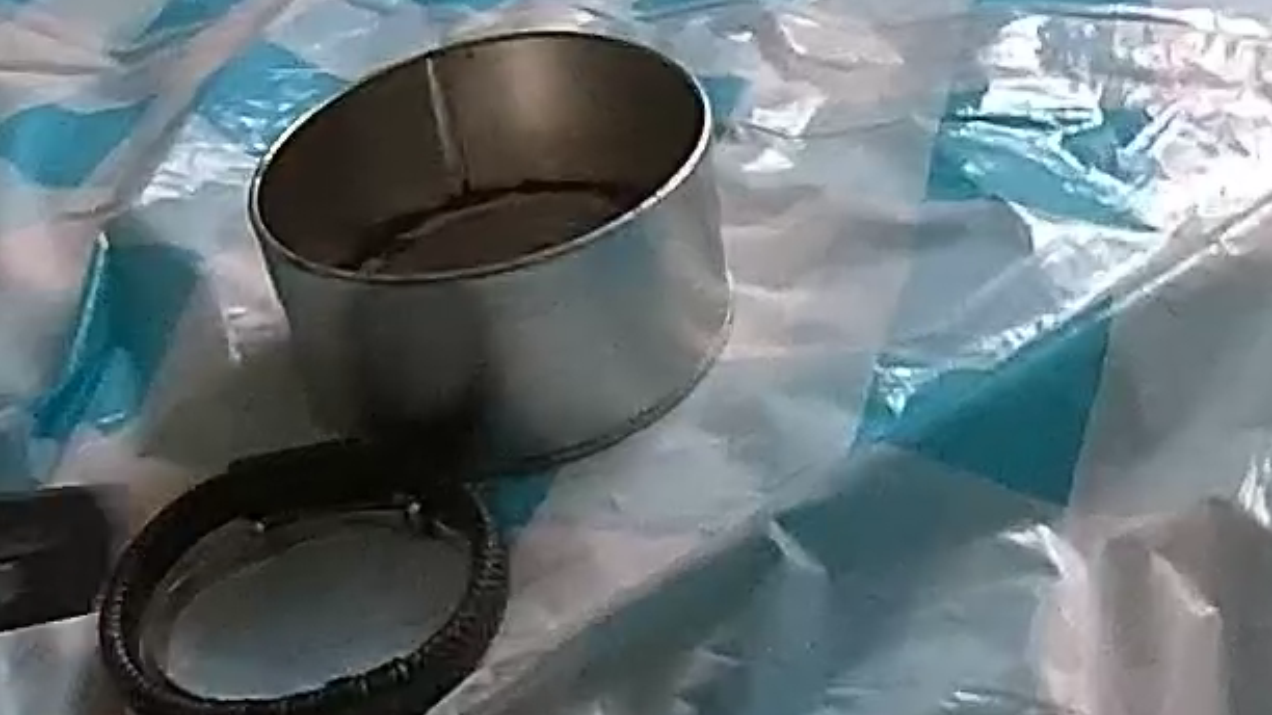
[request] Ignore everything else; how wide is the round metal bowl at x=580, y=306, in cm? A rough figure will do.
[reply] 9 centimetres
